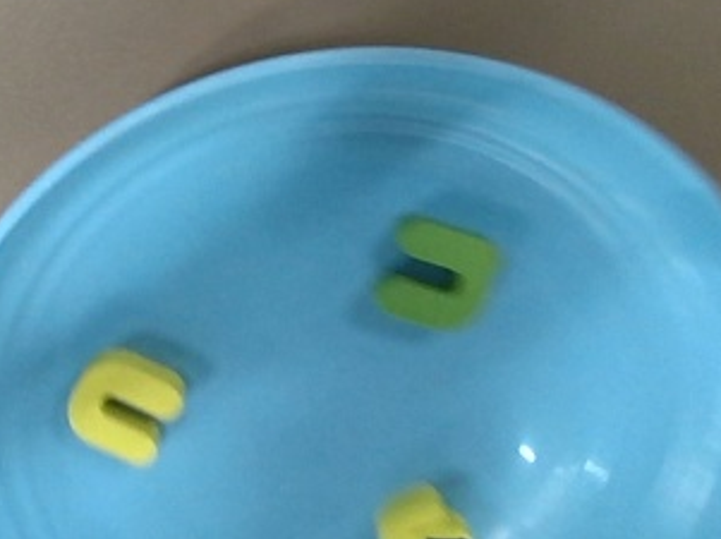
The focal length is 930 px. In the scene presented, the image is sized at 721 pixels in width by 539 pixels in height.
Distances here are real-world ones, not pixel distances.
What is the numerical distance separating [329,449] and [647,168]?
97 millimetres

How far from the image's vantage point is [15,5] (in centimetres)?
18.5

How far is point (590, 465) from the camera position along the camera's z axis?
9.47 inches

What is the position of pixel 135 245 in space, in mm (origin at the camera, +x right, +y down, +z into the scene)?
(-50, -5, 200)

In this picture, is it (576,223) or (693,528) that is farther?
(693,528)

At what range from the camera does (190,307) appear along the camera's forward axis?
0.211 m

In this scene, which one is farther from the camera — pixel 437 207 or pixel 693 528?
pixel 693 528

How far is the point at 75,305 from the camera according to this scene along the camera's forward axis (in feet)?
0.664

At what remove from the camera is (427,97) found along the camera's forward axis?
0.189 m

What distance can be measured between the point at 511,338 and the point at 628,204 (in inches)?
1.63

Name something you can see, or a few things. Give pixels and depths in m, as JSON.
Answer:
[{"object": "blue plate", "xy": [588, 346], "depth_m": 0.228}]

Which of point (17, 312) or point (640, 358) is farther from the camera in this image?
point (640, 358)

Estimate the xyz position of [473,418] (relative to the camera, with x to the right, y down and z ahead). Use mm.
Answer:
(26, 35, 232)

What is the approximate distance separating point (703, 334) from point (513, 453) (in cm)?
5.2

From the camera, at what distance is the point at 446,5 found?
0.663ft

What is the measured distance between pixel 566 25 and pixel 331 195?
0.063 meters

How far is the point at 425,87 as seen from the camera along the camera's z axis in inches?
7.35

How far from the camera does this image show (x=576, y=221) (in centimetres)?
21.2
